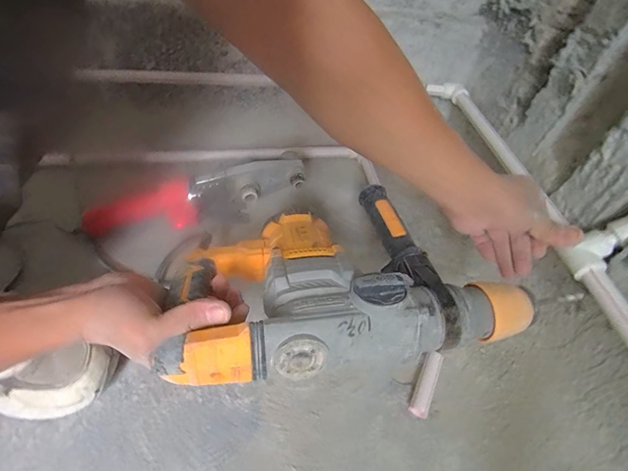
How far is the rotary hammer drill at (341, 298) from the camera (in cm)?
35.5
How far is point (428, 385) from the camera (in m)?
0.40
